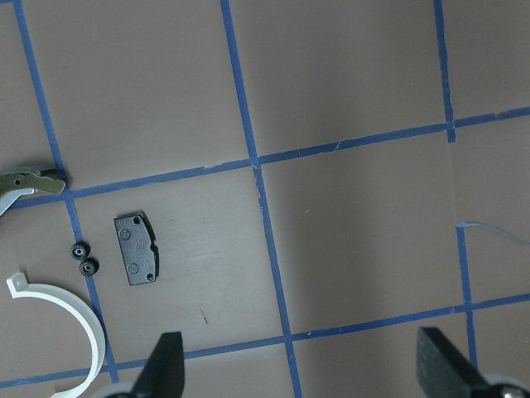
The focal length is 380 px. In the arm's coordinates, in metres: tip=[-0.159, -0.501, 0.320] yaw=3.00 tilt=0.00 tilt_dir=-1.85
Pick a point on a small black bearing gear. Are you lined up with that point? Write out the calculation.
Small black bearing gear: at (79, 250)
Spot straight below the gripper: (279, 217)
Gap right in the image ≈ -0.254 m
Gap up in the image ≈ -0.036 m
Image right, in the arm's axes = (cos(yaw), sin(yaw)) = (cos(3.00), sin(3.00)) = (-0.990, 0.141)
Image up, in the arm's axes = (-sin(yaw), cos(yaw)) = (-0.141, -0.990)
Move = gap right · image right + gap up · image up = -0.254 · (-0.990, 0.141) + (-0.036) · (-0.141, -0.990) = (0.257, 0.000) m
Goal = tip + move = (-0.159, -0.501) + (0.257, 0.000) = (0.098, -0.501) m
Length of the move = √(0.257² + 0.000²) = 0.257 m
Lined up (within 0.02 m)? 0.257 ≥ 0.02, so no
